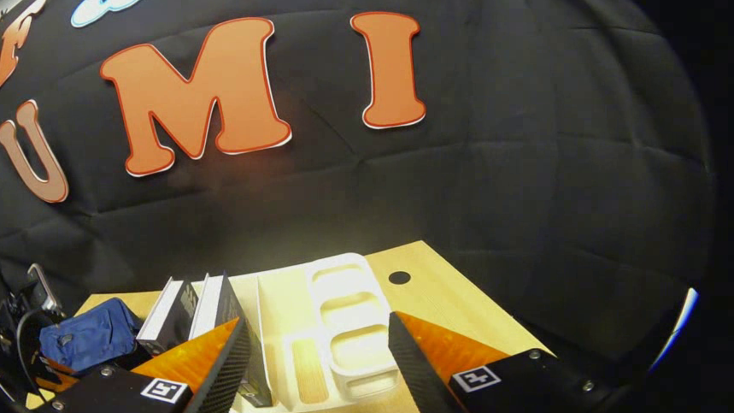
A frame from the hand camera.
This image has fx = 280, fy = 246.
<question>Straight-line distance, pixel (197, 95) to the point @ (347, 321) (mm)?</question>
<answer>approx. 484 millimeters</answer>
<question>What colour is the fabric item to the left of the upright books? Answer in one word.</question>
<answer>Blue</answer>
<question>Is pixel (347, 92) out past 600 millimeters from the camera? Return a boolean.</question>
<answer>false</answer>
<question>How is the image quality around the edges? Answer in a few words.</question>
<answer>Dark at the right, with wide-angle distortion.</answer>
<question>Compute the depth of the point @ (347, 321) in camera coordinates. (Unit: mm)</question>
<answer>approx. 325 millimeters</answer>
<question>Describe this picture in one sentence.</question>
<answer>A gripper with orange and black fingers reaches toward a wooden table holding upright books, a pale tray-like organizer and a blue fabric item, in front of a black cloth backdrop with large letters on it.</answer>
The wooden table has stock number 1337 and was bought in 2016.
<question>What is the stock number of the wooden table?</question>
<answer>The wooden table's stock number is 1337.</answer>
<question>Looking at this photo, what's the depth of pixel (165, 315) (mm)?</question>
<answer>approx. 214 millimeters</answer>
